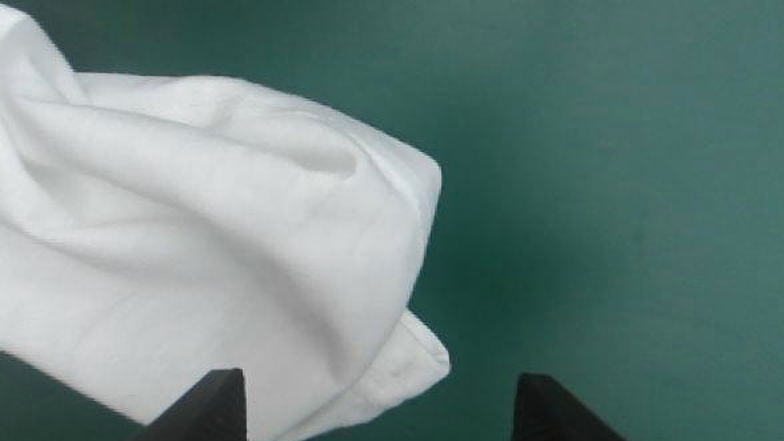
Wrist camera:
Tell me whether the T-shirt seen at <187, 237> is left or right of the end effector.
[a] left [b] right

a

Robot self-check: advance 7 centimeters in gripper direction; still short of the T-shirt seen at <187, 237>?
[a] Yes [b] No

b

